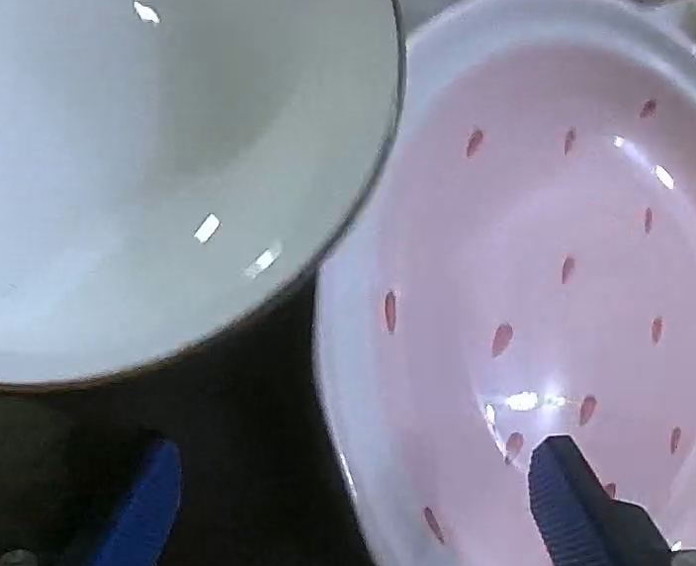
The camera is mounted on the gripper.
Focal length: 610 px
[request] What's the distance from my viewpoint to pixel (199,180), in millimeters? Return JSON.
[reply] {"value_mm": 122}
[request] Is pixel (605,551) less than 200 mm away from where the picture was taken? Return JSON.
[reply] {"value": true}
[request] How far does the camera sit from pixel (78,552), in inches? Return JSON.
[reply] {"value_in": 3.0}
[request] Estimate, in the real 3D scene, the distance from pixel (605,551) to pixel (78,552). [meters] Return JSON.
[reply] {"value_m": 0.076}
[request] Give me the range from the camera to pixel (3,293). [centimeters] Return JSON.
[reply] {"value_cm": 10.7}
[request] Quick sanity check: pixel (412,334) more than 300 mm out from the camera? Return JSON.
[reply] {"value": false}
